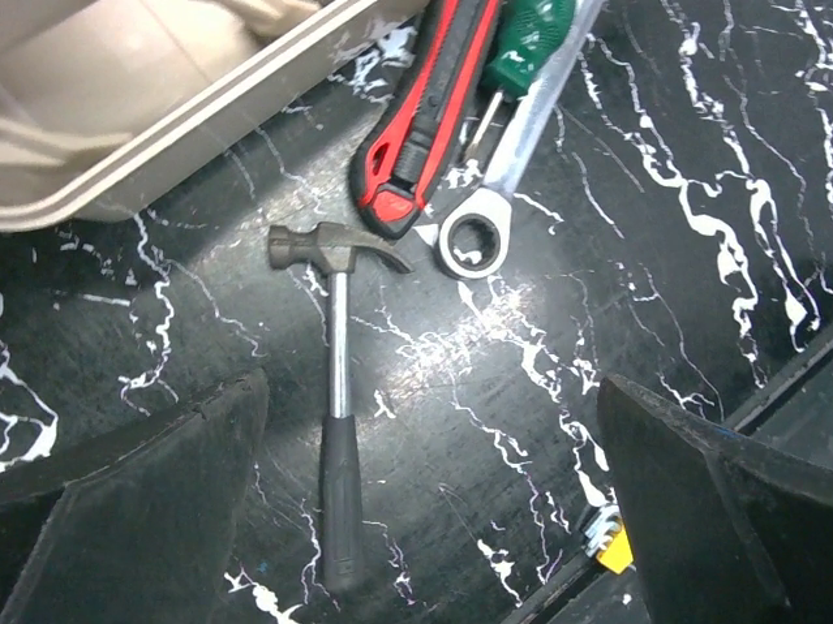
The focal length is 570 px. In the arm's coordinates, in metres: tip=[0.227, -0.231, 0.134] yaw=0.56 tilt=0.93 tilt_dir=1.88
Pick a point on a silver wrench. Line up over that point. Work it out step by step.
Silver wrench: at (481, 214)
Going straight down, the gripper lands at: (350, 359)
Error right in the picture: about 0.062 m
Error up in the picture: about 0.069 m
Picture right, in the arm's axes = (cos(yaw), sin(yaw)) = (cos(0.56), sin(0.56)) = (0.847, 0.531)
Picture up, in the arm's axes = (-sin(yaw), cos(yaw)) = (-0.531, 0.847)
Move = error right * picture right + error up * picture up = 0.062 * (0.847, 0.531) + 0.069 * (-0.531, 0.847) = (0.016, 0.091) m
Goal = tip + move = (0.227, -0.231) + (0.016, 0.091) = (0.243, -0.140) m
Length of the move = sqrt(0.016^2 + 0.091^2) = 0.092 m
Lined up before the move (within 0.02 m)? 0.092 >= 0.02, so no
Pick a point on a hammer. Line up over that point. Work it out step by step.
Hammer: at (327, 246)
Going straight down, the gripper lands at: (350, 359)
Error right in the picture: about -0.012 m
Error up in the picture: about 0.050 m
Picture right, in the arm's axes = (cos(yaw), sin(yaw)) = (cos(0.56), sin(0.56)) = (0.847, 0.531)
Picture up, in the arm's axes = (-sin(yaw), cos(yaw)) = (-0.531, 0.847)
Move = error right * picture right + error up * picture up = -0.012 * (0.847, 0.531) + 0.050 * (-0.531, 0.847) = (-0.037, 0.036) m
Goal = tip + move = (0.227, -0.231) + (-0.037, 0.036) = (0.190, -0.195) m
Length of the move = sqrt((-0.037)^2 + 0.036^2) = 0.052 m
Lined up before the move (within 0.02 m)? 0.052 >= 0.02, so no
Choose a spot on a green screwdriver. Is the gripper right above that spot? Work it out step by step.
Green screwdriver: at (535, 26)
Going straight down, the gripper lands at: (350, 359)
Error right in the picture: about 0.080 m
Error up in the picture: about 0.155 m
Picture right, in the arm's axes = (cos(yaw), sin(yaw)) = (cos(0.56), sin(0.56)) = (0.847, 0.531)
Picture up, in the arm's axes = (-sin(yaw), cos(yaw)) = (-0.531, 0.847)
Move = error right * picture right + error up * picture up = 0.080 * (0.847, 0.531) + 0.155 * (-0.531, 0.847) = (-0.015, 0.174) m
Goal = tip + move = (0.227, -0.231) + (-0.015, 0.174) = (0.212, -0.057) m
Length of the move = sqrt((-0.015)^2 + 0.174^2) = 0.175 m
Lined up (within 0.02 m)? 0.175 >= 0.02, so no
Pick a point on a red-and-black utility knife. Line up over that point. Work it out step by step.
Red-and-black utility knife: at (408, 150)
Going straight down, the gripper lands at: (350, 359)
Error right in the picture: about 0.023 m
Error up in the picture: about 0.094 m
Picture right, in the arm's axes = (cos(yaw), sin(yaw)) = (cos(0.56), sin(0.56)) = (0.847, 0.531)
Picture up, in the arm's axes = (-sin(yaw), cos(yaw)) = (-0.531, 0.847)
Move = error right * picture right + error up * picture up = 0.023 * (0.847, 0.531) + 0.094 * (-0.531, 0.847) = (-0.030, 0.092) m
Goal = tip + move = (0.227, -0.231) + (-0.030, 0.092) = (0.197, -0.139) m
Length of the move = sqrt((-0.030)^2 + 0.092^2) = 0.097 m
Lined up before the move (within 0.02 m)? 0.097 >= 0.02, so no
